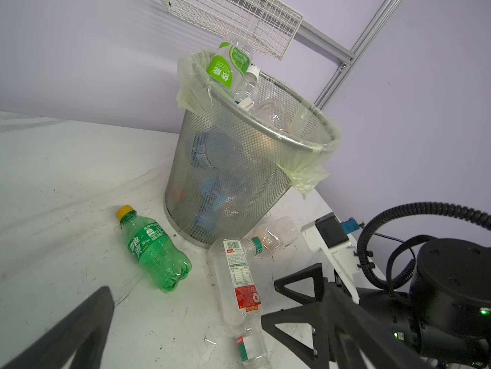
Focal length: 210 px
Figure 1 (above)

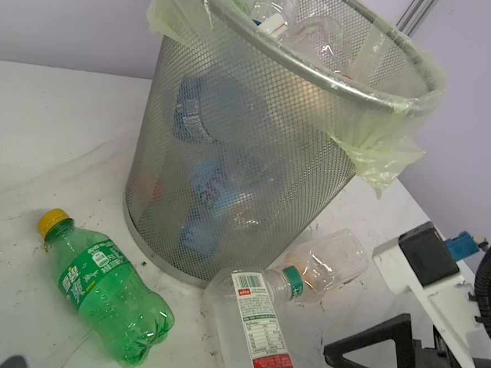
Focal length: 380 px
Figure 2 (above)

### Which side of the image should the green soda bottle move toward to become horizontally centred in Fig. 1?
right

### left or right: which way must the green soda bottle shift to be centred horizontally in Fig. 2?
right

